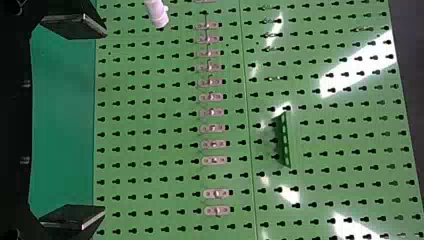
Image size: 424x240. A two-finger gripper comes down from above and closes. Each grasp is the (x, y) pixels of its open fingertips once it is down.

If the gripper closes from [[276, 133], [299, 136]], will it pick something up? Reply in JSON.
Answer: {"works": true}

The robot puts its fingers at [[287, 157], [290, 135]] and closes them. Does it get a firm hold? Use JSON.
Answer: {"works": false, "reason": "too_narrow"}

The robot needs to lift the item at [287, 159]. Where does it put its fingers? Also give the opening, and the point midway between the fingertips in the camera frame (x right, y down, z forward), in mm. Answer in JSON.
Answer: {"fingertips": [[277, 139], [299, 138]], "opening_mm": 66, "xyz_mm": [218, 49, 625]}

